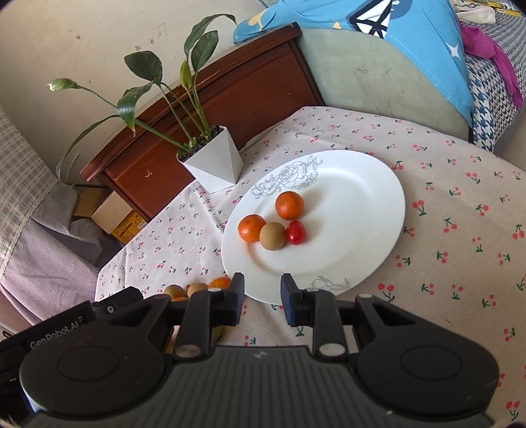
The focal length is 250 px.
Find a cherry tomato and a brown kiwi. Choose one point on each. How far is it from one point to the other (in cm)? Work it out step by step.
Cherry tomato: at (295, 232), depth ≈ 23.1 cm
Brown kiwi: at (272, 235), depth ≈ 23.5 cm
Difference in the image plane ≈ 2.2 cm
Depth difference = 23.5 − 23.1 = 0.4 cm
Distance = √(difference in the image plane² + depth difference²) = √(2.2² + 0.4²) = 2.2 cm
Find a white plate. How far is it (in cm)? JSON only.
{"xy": [362, 217], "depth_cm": 21.8}
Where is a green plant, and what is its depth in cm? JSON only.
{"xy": [214, 161], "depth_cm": 36.1}
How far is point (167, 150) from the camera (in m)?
0.408
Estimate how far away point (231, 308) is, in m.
0.094
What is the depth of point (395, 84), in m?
0.283
